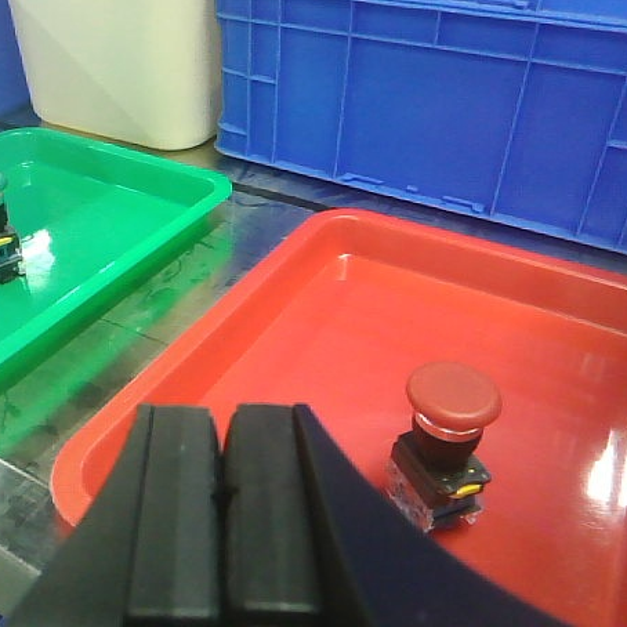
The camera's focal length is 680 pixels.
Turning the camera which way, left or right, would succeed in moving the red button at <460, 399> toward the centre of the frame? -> right
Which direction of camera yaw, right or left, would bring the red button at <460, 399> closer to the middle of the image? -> right
